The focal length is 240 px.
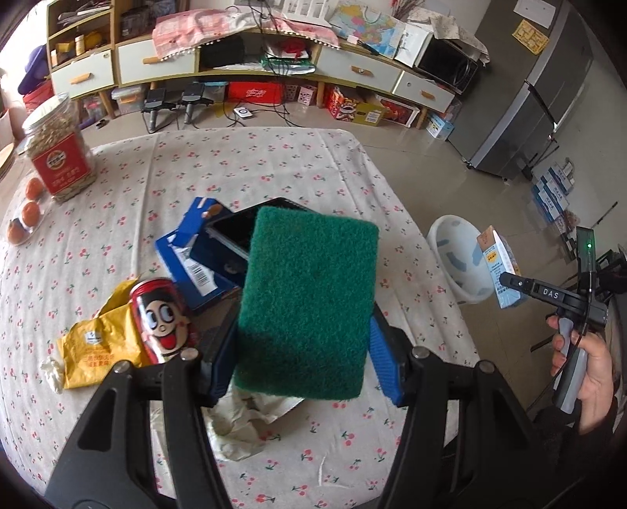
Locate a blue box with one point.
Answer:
(188, 258)

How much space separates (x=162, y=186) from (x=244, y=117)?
0.830 meters

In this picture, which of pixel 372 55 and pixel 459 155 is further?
pixel 459 155

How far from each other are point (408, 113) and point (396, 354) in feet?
5.360

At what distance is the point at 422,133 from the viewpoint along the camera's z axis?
4.578ft

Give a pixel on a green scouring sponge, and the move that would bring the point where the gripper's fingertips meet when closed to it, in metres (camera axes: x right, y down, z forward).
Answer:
[308,301], offset (0.002, -0.012, -0.033)

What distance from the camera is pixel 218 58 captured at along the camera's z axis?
0.790 meters

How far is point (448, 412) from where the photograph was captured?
199 millimetres

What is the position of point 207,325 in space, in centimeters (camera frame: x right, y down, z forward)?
(-9.1, 7.6, 20.8)

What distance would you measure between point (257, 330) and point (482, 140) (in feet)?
5.874

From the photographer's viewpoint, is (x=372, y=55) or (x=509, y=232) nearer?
(x=372, y=55)

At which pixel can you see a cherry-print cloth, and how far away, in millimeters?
(274, 172), 337 millimeters

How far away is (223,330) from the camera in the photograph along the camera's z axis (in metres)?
0.085

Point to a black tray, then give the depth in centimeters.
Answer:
[234, 231], 20.0 centimeters

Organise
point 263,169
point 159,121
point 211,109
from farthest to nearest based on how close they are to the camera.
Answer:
point 211,109 → point 159,121 → point 263,169

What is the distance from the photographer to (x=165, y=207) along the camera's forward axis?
0.865ft

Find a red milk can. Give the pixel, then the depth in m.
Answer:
(162, 315), 0.160 m

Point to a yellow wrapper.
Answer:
[96,346]

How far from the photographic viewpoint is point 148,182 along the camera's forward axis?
10.74 inches

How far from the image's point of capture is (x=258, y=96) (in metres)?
1.020

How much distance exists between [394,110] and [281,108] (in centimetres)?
71.9

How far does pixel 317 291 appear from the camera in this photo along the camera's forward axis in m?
0.099

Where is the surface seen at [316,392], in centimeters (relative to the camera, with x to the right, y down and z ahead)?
(0.5, 6.2, 8.9)
